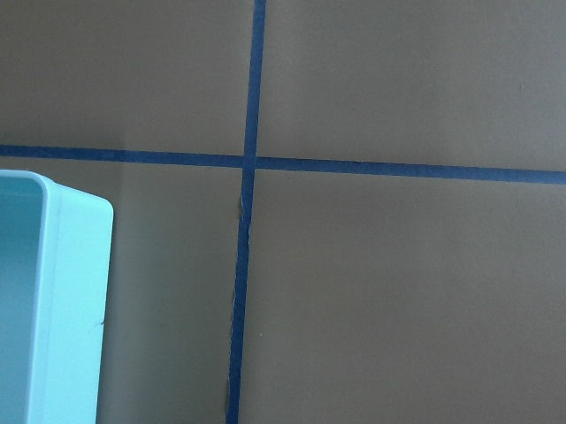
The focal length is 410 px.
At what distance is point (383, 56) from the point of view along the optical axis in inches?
13.62

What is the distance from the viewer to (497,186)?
0.336 m

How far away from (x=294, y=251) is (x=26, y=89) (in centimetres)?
27.7

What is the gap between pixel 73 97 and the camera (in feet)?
1.179

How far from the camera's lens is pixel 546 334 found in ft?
1.080

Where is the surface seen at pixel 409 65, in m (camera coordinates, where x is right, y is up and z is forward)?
(0.106, 0.122, 0.344)

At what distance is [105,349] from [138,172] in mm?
153

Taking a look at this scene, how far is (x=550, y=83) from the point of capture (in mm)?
338

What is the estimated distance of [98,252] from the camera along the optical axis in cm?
32.4

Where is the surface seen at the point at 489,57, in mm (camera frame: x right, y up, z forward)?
(172, 128, 341)

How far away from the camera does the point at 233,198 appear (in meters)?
0.348

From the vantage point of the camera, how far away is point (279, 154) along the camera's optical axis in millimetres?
347

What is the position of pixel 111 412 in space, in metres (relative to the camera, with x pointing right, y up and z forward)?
(-0.145, -0.170, 0.345)

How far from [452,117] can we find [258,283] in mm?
213

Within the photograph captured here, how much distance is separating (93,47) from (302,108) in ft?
0.632

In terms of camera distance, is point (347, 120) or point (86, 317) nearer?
point (86, 317)

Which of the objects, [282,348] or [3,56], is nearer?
[282,348]

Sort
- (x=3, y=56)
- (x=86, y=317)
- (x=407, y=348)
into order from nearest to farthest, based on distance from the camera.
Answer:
(x=86, y=317) → (x=407, y=348) → (x=3, y=56)

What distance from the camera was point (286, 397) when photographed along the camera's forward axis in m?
0.338

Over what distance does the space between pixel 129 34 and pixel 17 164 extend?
0.152 metres

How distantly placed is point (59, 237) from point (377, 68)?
0.902 ft

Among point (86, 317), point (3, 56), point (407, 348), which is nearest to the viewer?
point (86, 317)
